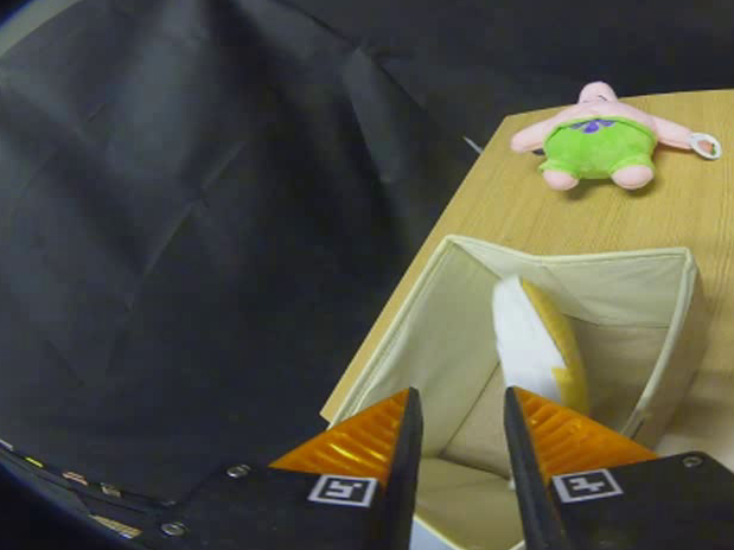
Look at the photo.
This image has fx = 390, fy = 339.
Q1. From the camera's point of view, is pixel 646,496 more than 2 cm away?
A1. yes

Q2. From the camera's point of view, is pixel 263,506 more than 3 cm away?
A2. yes

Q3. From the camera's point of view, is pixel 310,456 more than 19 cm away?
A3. no

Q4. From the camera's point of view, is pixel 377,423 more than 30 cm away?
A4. no

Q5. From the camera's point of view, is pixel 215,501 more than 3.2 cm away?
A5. yes

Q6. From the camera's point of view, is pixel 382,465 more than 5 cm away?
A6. yes

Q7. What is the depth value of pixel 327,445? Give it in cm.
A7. Approximately 10.3 cm.

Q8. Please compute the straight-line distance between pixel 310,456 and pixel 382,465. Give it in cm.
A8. About 2.1 cm apart.

